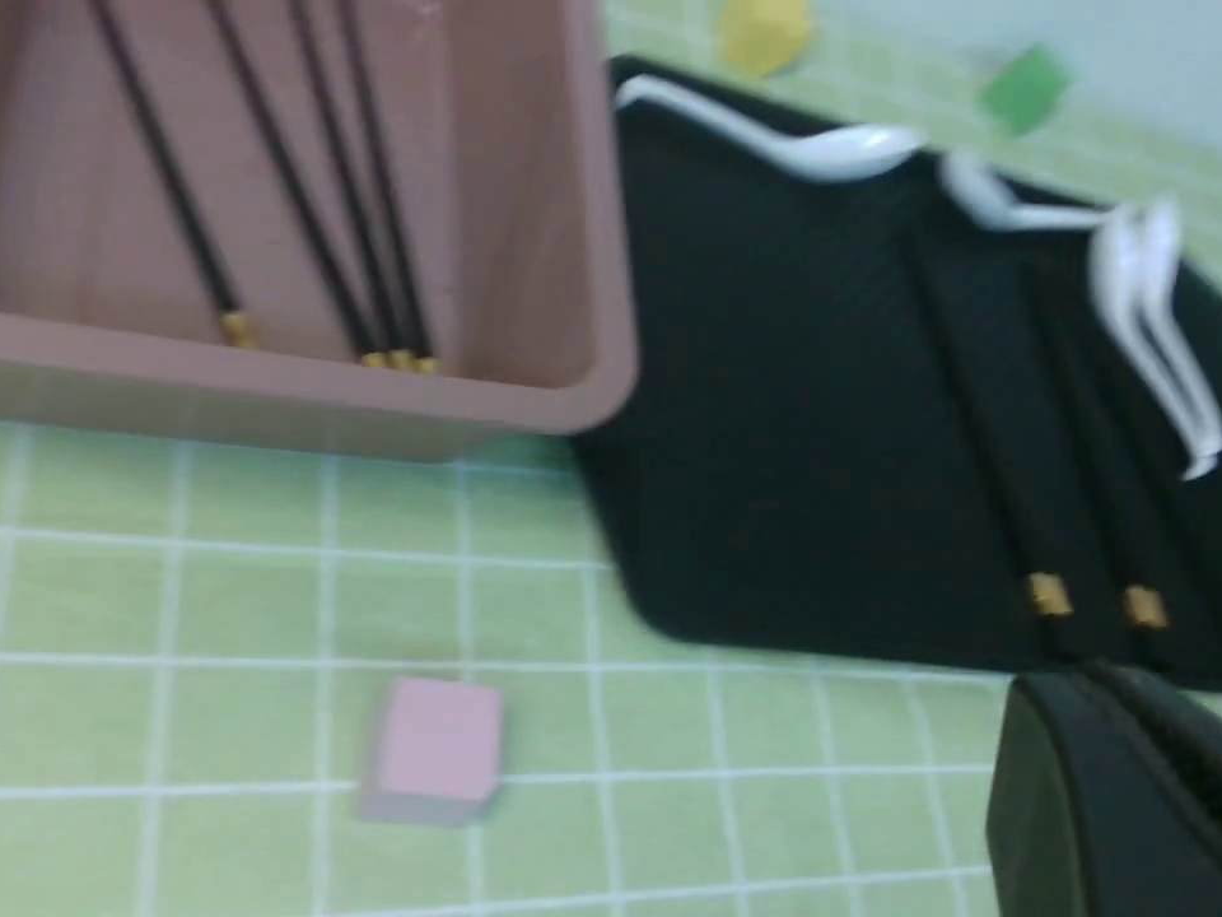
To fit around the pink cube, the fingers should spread 4 centimeters.
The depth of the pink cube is 34 centimeters.
